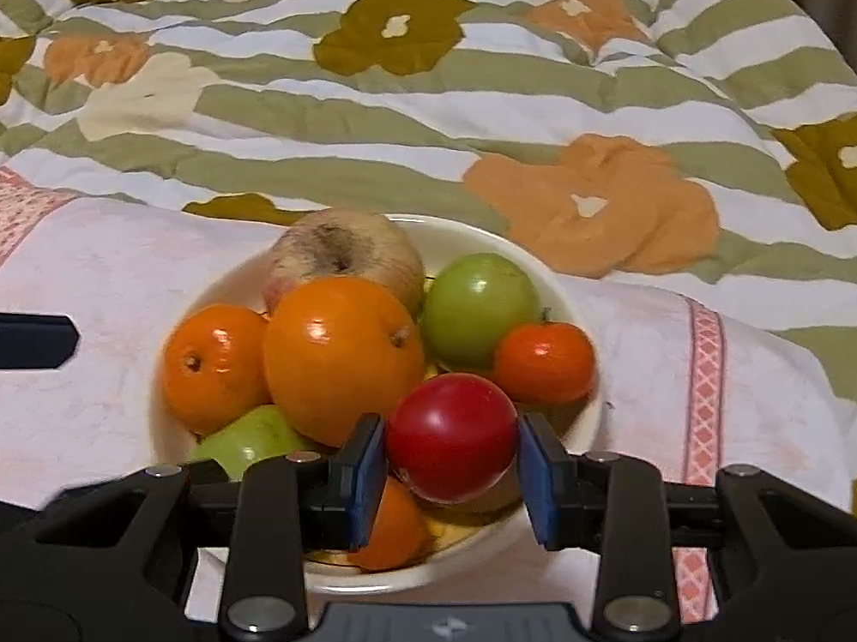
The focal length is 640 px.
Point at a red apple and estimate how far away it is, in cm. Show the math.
Position in the image: (454, 432)
Endpoints: (407, 483), (500, 390)
Size in pixels = √((500 − 407)² + (483 − 390)²) = 132 px
Actual size ≈ 2.9 cm
Distance from the camera = focal length × actual size / size in pixels = 640 × 2.9 / 132 = 14.1 cm
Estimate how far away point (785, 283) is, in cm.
55.4
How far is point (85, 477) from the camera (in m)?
0.261
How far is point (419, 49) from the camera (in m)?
0.875
